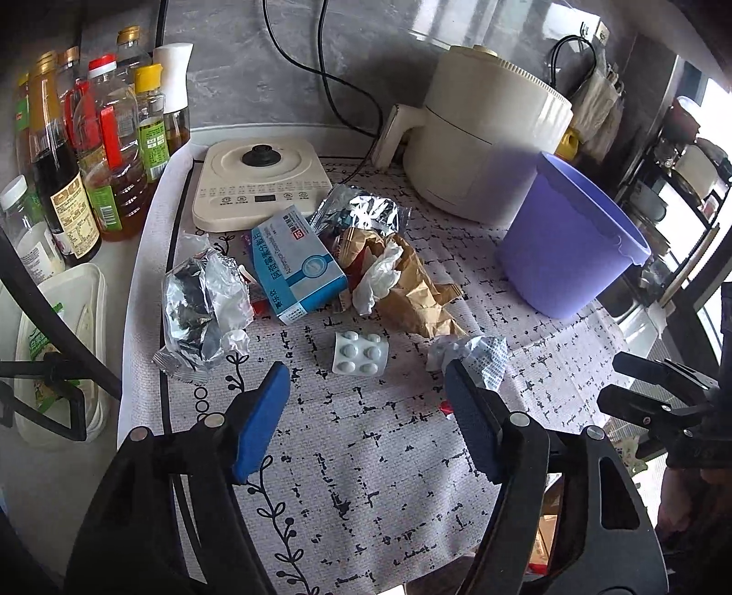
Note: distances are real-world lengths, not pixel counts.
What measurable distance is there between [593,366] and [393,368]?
1.004 feet

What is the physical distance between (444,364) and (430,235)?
0.664 ft

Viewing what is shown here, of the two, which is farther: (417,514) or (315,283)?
(315,283)

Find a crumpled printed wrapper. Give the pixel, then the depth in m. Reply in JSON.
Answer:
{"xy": [476, 354], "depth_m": 0.184}

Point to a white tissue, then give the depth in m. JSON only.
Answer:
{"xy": [377, 281], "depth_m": 0.224}

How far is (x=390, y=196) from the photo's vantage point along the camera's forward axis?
0.41m

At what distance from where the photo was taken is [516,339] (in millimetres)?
284

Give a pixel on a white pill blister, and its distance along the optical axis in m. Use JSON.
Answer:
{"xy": [360, 353], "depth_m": 0.211}

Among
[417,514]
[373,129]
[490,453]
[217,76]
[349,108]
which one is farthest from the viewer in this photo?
[373,129]

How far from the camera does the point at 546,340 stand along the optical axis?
0.965 ft

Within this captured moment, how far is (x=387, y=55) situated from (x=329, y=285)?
41.9 cm

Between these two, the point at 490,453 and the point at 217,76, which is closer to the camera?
the point at 490,453

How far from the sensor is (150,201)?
0.825 ft

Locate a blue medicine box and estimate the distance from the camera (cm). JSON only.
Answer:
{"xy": [297, 265], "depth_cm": 23.1}

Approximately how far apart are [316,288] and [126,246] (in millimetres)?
241

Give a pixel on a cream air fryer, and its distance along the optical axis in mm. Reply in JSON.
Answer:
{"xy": [489, 137], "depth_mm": 300}

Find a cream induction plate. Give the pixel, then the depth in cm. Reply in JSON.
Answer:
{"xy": [261, 183], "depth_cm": 31.0}

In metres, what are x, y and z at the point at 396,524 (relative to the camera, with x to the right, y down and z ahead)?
(0.022, 0.162, 0.147)

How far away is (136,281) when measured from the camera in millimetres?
178

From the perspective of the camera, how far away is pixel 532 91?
23.8 centimetres

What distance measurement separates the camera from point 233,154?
34.4cm

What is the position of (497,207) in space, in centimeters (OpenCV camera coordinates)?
(20.3, -13.3, 38.7)

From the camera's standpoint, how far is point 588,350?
30.6 centimetres
